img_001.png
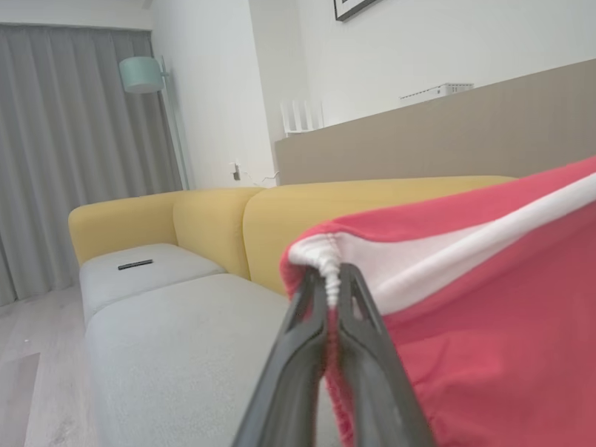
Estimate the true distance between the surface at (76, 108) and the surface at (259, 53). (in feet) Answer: 6.8 feet
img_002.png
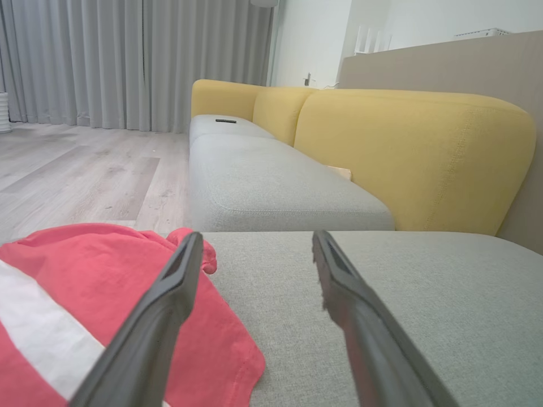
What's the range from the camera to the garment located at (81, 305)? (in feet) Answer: 0.6 feet
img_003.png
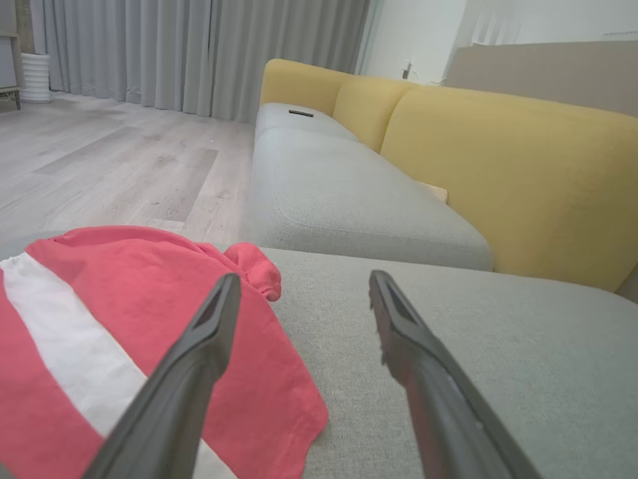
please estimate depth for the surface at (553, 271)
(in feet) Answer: 2.5 feet
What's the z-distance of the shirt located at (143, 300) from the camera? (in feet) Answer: 0.7 feet
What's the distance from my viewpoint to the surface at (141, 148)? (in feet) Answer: 6.5 feet
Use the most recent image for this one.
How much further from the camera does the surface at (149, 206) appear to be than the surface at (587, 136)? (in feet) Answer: 2.0 feet
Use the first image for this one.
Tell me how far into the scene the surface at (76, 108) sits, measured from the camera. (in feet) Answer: 10.2 feet
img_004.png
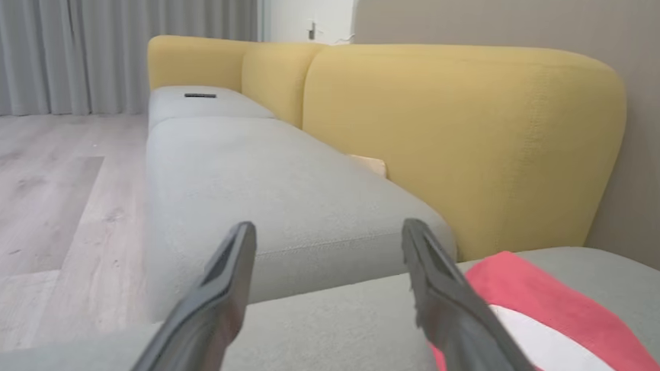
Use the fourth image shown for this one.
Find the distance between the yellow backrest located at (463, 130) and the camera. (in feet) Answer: 2.6 feet
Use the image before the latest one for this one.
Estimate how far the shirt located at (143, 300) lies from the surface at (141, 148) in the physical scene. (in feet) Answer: 7.0 feet
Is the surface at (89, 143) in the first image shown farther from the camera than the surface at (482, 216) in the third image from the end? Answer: yes
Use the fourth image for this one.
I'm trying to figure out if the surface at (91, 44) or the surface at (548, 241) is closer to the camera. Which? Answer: the surface at (548, 241)
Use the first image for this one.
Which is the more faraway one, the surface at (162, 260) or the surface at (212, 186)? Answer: the surface at (212, 186)
